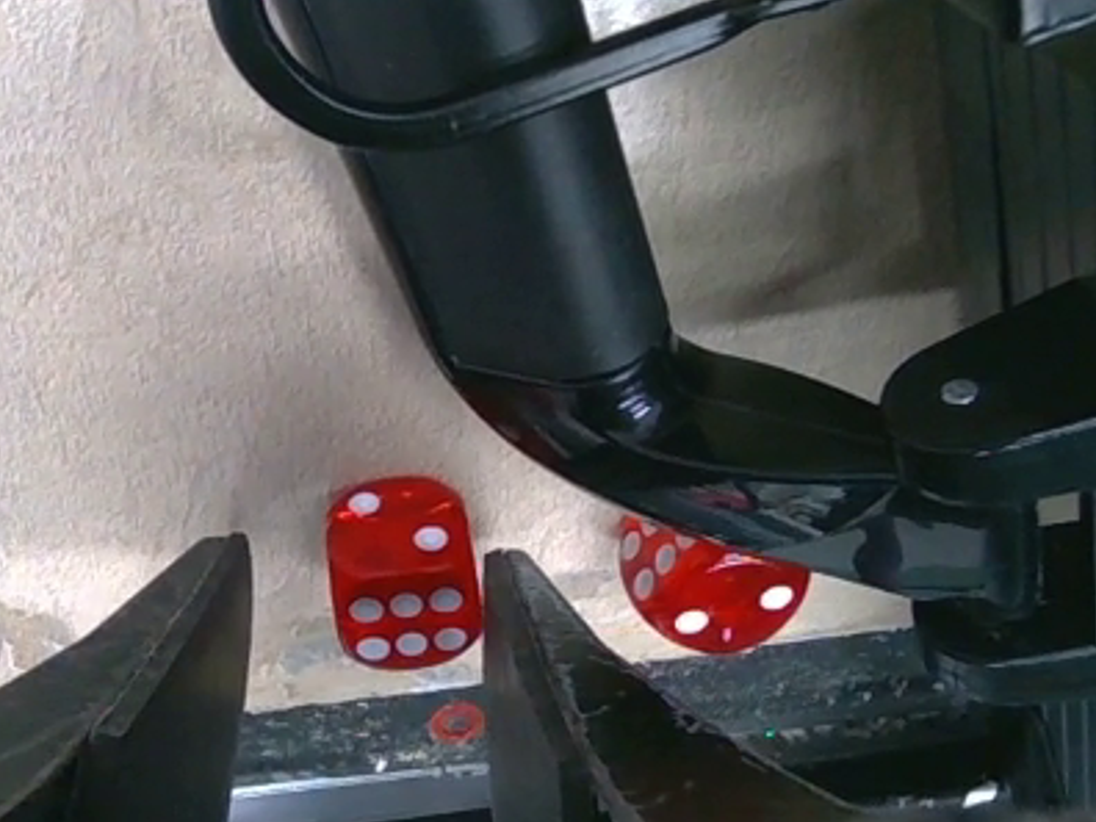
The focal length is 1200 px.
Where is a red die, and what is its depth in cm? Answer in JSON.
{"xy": [405, 585], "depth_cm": 14.5}
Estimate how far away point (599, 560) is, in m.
0.16
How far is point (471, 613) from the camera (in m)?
0.15
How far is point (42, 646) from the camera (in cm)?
16.4
